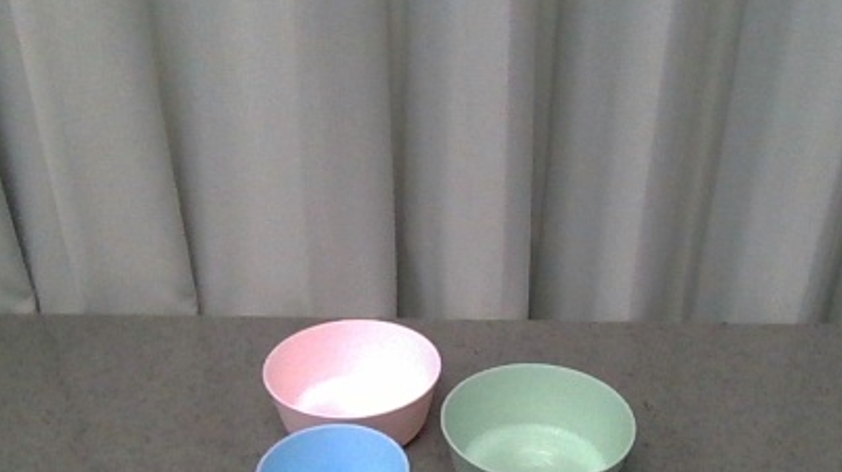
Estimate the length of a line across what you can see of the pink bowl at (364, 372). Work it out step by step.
Physical size ≈ 11.8 cm
Edges: (263, 368), (434, 387)
Apparent size = sqrt((434 - 263)^2 + (387 - 368)^2) = 172 px
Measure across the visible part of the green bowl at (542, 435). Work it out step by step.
Physical size ≈ 11.3 cm
Edges: (450, 443), (632, 443)
Apparent size = 632 - 450 = 182 px
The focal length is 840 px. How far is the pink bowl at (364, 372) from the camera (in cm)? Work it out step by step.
Depth = focal length * physical size / apparent size = 840 * 11.8 / 172 = 57.6 cm
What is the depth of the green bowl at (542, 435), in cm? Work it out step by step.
Depth = focal length * physical size / apparent size = 840 * 11.3 / 182 = 52.2 cm
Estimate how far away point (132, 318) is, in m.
0.715
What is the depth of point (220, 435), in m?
0.574
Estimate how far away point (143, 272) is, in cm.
69.6
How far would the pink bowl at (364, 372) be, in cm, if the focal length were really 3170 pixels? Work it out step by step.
Depth = focal length * physical size / apparent size = 3170 * 11.8 / 172 = 217.5 cm
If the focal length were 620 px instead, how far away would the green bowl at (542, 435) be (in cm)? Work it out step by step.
Depth = focal length * physical size / apparent size = 620 * 11.3 / 182 = 38.5 cm
